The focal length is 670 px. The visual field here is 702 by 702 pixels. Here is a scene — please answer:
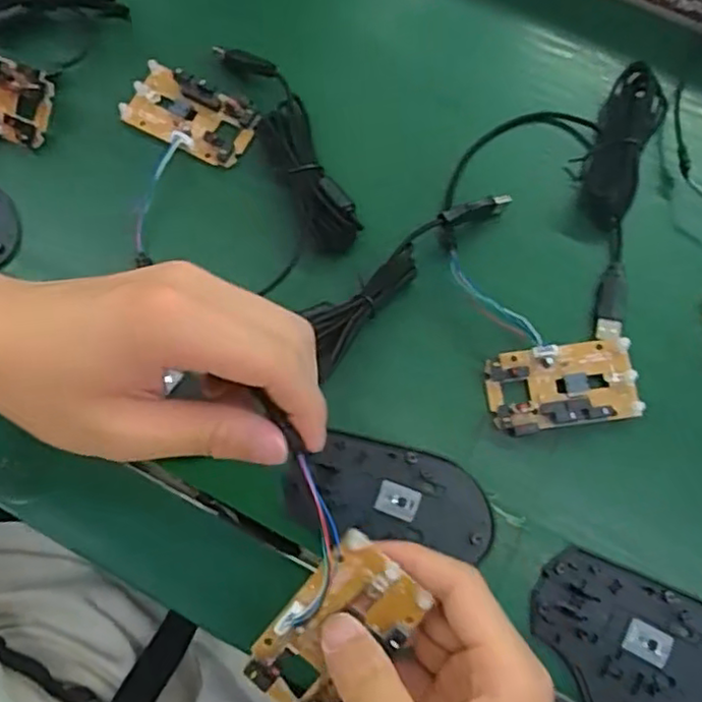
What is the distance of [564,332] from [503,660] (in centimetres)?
20.1

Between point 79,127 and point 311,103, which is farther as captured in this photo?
point 311,103

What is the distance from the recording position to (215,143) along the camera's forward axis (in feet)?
1.352

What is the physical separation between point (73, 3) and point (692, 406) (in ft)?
1.492

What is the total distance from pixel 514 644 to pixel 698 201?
0.977 feet

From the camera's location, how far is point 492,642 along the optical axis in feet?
0.822

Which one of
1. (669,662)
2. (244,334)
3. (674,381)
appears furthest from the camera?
(674,381)

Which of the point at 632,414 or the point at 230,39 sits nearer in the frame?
the point at 632,414

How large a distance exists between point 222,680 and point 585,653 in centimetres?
24.0

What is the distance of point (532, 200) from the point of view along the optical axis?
0.412 metres

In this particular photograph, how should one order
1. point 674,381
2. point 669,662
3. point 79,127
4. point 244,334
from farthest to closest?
point 79,127 → point 674,381 → point 669,662 → point 244,334

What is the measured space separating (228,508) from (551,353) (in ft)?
0.644

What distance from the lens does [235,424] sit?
249 mm

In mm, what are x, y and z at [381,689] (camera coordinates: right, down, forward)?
(11, 123, 243)

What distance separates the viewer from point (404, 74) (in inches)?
18.03

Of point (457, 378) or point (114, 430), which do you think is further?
point (457, 378)

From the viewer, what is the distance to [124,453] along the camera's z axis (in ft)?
0.813

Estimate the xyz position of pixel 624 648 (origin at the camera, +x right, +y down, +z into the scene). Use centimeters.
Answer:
(13.9, 15.1, 34.1)

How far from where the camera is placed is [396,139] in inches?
18.44

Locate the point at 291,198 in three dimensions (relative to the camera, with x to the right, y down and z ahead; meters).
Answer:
(-0.035, -0.090, 0.396)

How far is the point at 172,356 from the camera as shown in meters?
0.233

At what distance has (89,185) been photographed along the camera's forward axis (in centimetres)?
41.7

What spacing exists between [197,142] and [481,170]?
176mm
